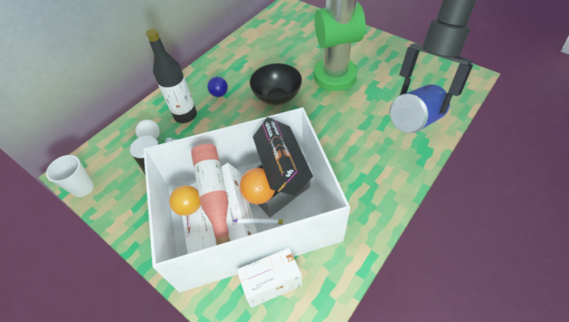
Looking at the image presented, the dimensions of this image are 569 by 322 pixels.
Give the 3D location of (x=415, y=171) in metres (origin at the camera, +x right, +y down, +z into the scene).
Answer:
(0.356, 0.028, 0.958)

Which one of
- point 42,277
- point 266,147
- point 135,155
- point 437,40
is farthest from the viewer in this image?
point 42,277

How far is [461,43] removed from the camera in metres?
0.59

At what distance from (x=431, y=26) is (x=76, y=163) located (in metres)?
0.91

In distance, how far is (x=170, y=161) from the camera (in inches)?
35.07

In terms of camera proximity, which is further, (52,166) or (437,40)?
(52,166)

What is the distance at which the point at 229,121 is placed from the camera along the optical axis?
1104mm

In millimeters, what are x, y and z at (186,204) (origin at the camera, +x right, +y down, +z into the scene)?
(-219, 98, 783)

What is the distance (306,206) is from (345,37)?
499 millimetres

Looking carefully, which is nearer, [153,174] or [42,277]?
[153,174]

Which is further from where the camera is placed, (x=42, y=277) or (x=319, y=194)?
(x=42, y=277)

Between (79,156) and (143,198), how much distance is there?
27.6 centimetres

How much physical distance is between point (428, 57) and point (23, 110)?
1281 mm

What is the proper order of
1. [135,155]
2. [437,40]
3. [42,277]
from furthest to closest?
[42,277], [135,155], [437,40]

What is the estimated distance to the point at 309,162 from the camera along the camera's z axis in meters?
0.97

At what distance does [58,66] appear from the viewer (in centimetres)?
100.6

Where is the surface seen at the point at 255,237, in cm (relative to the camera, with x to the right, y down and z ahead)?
(-5.6, 15.2, 69.5)

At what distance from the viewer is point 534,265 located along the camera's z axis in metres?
1.53

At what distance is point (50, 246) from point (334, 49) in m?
1.62

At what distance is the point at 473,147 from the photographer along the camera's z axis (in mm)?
1919

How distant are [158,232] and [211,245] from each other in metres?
0.12

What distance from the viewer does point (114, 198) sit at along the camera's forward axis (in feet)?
3.15

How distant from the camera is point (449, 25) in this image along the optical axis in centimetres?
57.7
